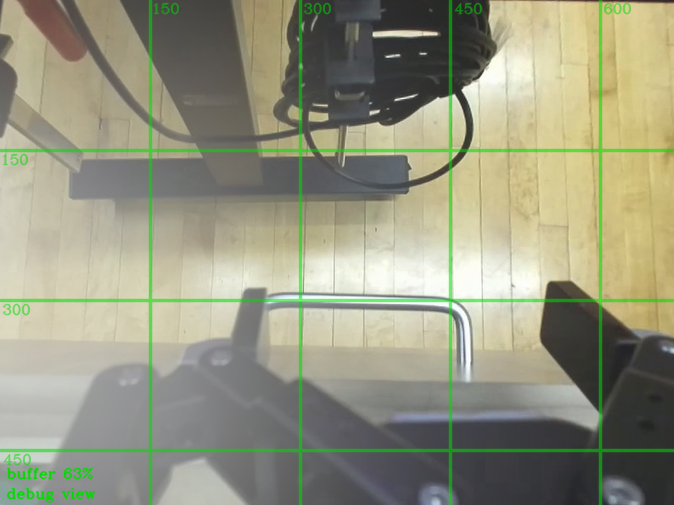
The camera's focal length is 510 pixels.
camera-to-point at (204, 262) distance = 966 mm.
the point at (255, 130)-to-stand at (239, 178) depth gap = 207 mm.
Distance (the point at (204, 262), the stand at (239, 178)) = 206 mm.
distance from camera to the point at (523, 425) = 95 mm.
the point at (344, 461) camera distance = 77 mm.
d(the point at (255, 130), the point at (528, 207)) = 631 mm.
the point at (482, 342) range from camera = 996 mm.
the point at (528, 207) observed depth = 1039 mm.
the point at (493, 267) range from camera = 1017 mm.
